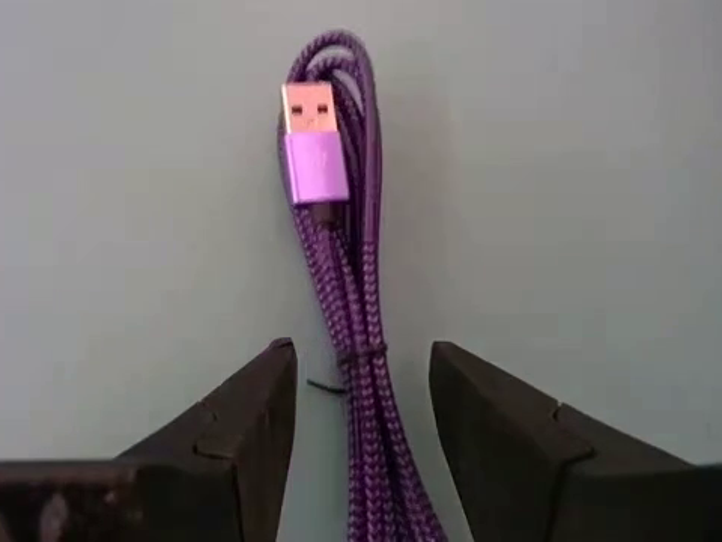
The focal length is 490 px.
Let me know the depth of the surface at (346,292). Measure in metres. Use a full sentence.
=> The depth of the surface at (346,292) is 0.111 metres.
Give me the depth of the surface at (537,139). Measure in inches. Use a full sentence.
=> Along the camera's viewing axis, the surface at (537,139) is 5.8 inches out.
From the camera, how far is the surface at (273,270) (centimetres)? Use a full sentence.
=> Along the camera's viewing axis, the surface at (273,270) is 12.3 centimetres out.
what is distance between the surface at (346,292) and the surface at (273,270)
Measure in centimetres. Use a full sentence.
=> From the surface at (346,292) to the surface at (273,270) it is 2.3 centimetres.
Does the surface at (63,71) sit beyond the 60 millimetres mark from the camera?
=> Yes
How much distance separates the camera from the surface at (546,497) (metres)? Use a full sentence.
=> The surface at (546,497) has a depth from the camera of 0.064 metres.
